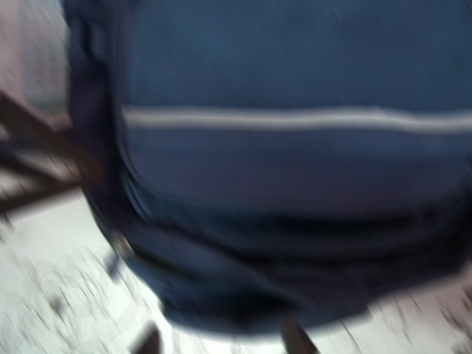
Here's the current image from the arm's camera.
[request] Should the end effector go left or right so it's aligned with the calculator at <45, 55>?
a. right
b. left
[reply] b
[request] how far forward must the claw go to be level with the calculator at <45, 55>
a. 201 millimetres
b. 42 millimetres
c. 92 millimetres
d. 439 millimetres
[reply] a
